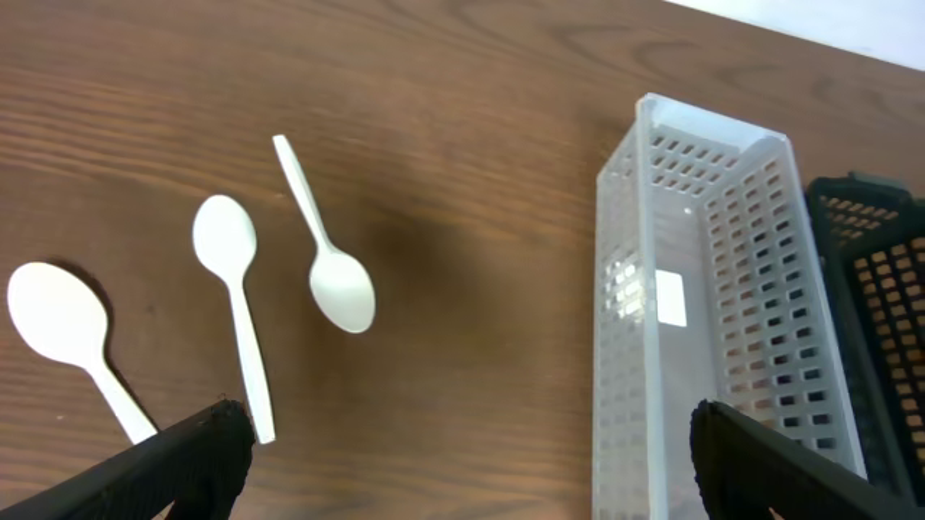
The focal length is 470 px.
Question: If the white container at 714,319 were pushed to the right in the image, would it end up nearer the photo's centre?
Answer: no

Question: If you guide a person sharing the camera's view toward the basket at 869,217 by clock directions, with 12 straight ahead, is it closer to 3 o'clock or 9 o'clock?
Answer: 3 o'clock

